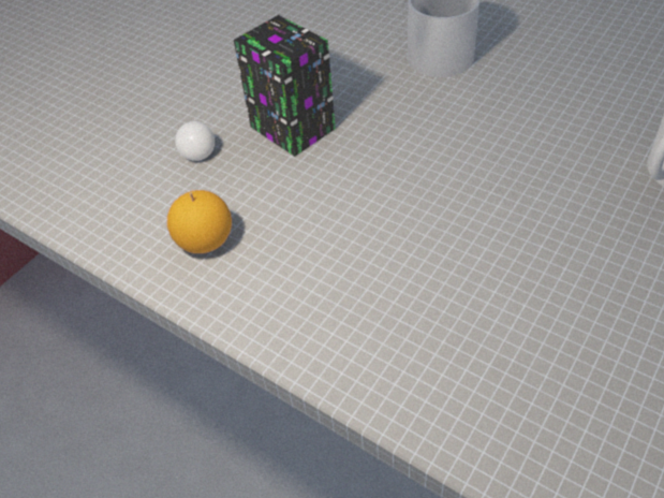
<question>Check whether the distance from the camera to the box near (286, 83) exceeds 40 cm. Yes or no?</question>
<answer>Yes.</answer>
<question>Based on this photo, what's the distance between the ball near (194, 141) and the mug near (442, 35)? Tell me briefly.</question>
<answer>About 30.8 cm, straight-line.</answer>
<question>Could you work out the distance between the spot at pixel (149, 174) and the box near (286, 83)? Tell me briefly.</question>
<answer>approx 19.1 cm</answer>
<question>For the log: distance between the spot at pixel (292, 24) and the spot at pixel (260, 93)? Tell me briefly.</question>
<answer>~8.0 cm</answer>
